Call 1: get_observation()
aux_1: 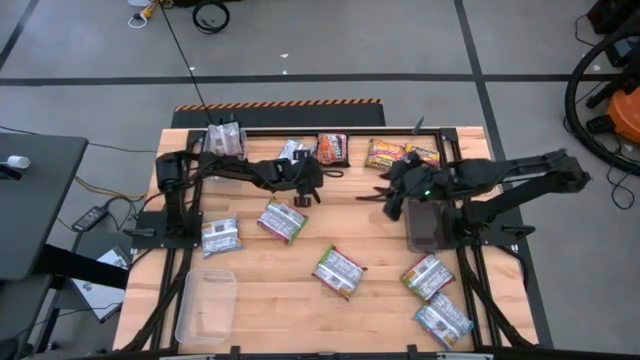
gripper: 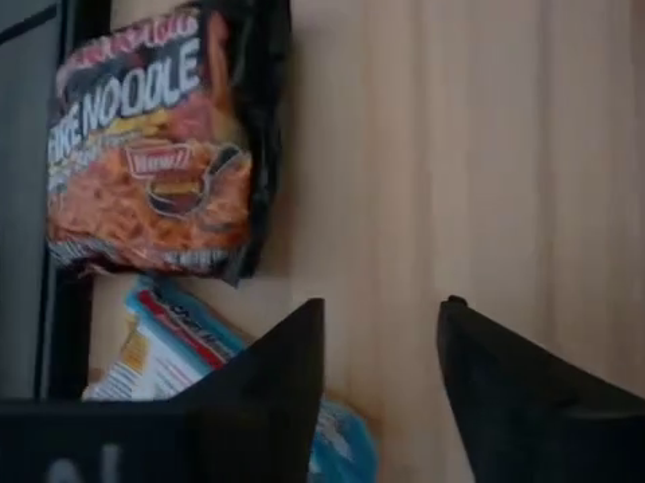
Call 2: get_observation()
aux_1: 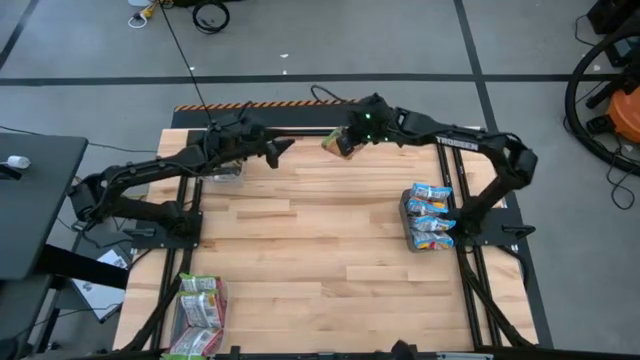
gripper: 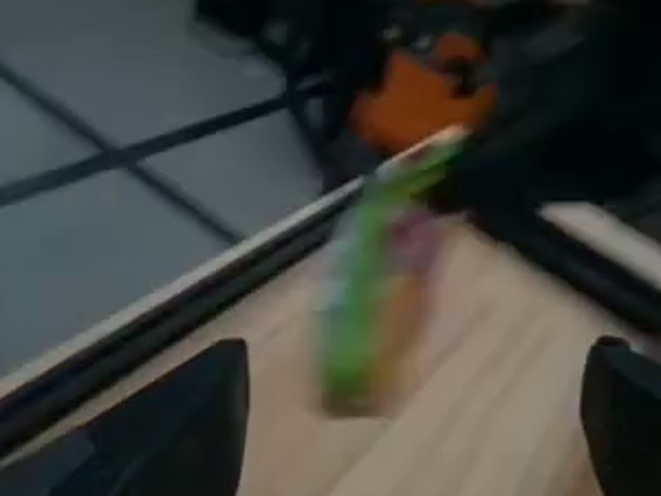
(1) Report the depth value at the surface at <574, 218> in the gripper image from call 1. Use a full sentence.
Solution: From the lens, the surface at <574, 218> in the gripper image from call 1 is about 118 millimetres away.
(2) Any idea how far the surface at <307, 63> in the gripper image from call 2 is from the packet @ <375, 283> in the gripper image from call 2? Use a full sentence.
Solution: The direct distance between the surface at <307, 63> in the gripper image from call 2 and the packet @ <375, 283> in the gripper image from call 2 works out to 2566 millimetres.
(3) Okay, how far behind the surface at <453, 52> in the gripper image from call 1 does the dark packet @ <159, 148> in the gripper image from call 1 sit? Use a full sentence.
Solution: Relative to the surface at <453, 52> in the gripper image from call 1, the dark packet @ <159, 148> in the gripper image from call 1 is further back by 24 millimetres.
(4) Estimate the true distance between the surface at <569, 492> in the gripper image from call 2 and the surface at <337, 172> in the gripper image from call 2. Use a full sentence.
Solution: Taking depth into account, the surface at <569, 492> in the gripper image from call 2 and the surface at <337, 172> in the gripper image from call 2 are 2002 millimetres apart.
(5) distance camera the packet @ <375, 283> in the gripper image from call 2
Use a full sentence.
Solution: Relative to the camera, the packet @ <375, 283> in the gripper image from call 2 sits at a depth of 265 millimetres.
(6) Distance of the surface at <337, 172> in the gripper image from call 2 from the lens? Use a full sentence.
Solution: Along the camera's viewing axis, the surface at <337, 172> in the gripper image from call 2 is 2408 millimetres out.
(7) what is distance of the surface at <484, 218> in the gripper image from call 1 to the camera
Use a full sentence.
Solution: Relative to the camera, the surface at <484, 218> in the gripper image from call 1 sits at a depth of 132 millimetres.
